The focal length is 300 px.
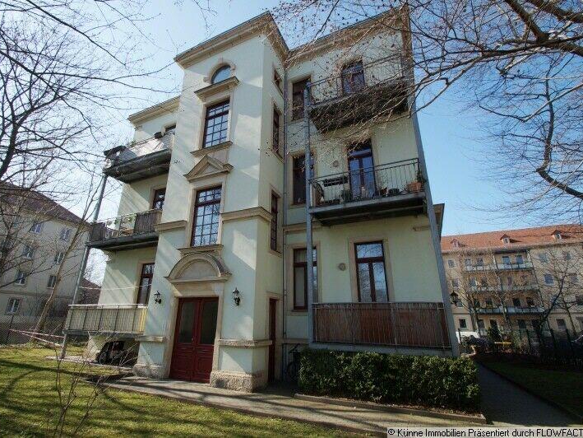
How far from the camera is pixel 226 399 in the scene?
24.5 feet

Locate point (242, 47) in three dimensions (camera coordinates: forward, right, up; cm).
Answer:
(1334, -223, 780)

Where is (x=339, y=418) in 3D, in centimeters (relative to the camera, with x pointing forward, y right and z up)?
(634, 99, -422)

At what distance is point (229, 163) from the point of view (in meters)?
11.5

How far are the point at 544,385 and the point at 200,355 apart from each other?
1135 centimetres

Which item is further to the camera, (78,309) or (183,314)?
(78,309)

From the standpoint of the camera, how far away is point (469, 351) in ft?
73.5

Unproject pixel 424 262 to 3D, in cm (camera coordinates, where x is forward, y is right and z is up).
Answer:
(943, 411, -133)

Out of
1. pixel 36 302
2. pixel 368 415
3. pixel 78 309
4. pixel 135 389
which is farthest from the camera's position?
pixel 36 302

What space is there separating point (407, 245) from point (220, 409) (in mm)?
7112

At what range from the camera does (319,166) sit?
39.1 feet

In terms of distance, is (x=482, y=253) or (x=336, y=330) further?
(x=482, y=253)

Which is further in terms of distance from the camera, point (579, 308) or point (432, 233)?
point (579, 308)

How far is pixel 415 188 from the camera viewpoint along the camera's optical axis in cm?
929

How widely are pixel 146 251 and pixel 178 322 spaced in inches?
188

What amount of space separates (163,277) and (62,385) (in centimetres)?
412

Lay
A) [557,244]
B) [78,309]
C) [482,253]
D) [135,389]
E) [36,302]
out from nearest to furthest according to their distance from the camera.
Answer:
1. [135,389]
2. [78,309]
3. [557,244]
4. [36,302]
5. [482,253]

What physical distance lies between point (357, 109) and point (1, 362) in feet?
49.4

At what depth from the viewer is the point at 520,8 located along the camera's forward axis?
14.9 feet

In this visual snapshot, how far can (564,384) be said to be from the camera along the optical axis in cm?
1042

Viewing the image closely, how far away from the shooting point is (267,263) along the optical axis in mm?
10315

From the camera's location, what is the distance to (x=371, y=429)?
5720mm

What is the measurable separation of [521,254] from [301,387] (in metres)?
48.2
